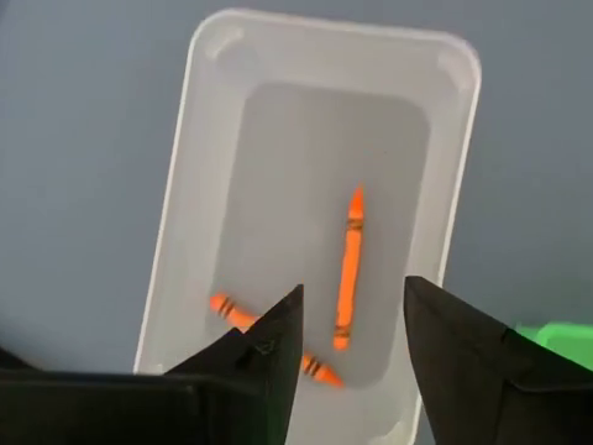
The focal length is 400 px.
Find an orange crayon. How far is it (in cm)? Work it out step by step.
Location: (351, 255)
Edge pixels: (340, 350), (360, 186)
Size in pixels = sqrt((360 - 340)**2 + (350 - 186)**2) = 165 px
Physical size ~ 9.5 cm
Depth = focal length * physical size / size in pixels = 400 * 9.5 / 165 = 23.0 cm
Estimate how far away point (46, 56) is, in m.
0.26
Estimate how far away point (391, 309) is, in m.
0.23
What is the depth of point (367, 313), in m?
0.23
